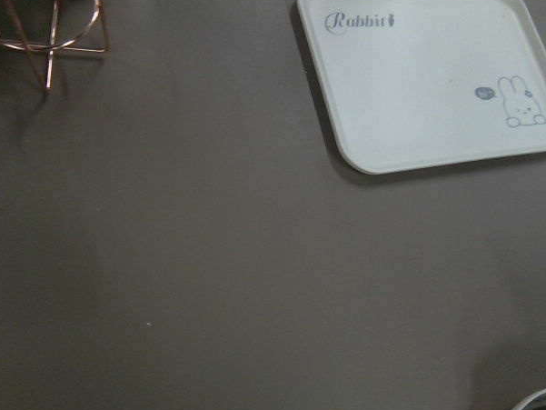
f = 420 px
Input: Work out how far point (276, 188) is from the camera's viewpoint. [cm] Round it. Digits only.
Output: 37
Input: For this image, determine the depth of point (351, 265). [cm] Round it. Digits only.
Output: 37
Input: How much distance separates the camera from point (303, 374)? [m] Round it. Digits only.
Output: 0.33
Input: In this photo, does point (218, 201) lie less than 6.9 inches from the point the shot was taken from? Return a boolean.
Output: False
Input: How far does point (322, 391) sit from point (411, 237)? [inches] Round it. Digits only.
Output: 6
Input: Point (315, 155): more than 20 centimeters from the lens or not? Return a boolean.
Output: True
